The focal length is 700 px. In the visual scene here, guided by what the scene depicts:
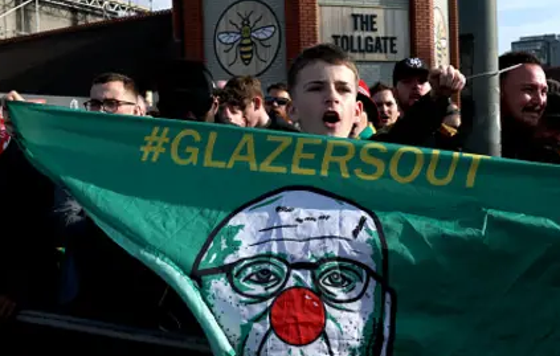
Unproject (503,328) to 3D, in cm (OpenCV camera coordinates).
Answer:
(63, 43, 191)

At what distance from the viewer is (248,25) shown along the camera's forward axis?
16.8 meters

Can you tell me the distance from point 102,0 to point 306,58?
102 ft

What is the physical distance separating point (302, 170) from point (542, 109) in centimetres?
171

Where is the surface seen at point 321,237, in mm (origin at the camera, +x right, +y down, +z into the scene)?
(124, 180, 2097)

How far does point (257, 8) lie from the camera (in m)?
16.7

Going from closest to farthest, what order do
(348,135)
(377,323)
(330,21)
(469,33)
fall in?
(377,323) → (469,33) → (348,135) → (330,21)

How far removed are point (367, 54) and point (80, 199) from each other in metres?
14.6

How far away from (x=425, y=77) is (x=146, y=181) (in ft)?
9.02

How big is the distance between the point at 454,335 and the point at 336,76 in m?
1.28

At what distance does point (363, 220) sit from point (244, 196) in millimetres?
403

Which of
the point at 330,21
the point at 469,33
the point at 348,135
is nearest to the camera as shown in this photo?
the point at 469,33

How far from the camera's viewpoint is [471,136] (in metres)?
2.43

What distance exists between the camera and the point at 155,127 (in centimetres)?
254

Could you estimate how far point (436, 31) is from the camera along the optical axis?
17.6 metres

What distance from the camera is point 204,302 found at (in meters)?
2.08

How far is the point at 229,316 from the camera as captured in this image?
6.72ft

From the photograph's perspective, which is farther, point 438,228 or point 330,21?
point 330,21

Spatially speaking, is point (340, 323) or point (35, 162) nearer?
point (340, 323)

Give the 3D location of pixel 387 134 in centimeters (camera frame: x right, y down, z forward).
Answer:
(48, -20, 310)

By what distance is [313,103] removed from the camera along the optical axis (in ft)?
9.35

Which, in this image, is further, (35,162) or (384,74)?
(384,74)

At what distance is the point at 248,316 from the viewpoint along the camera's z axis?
2035mm
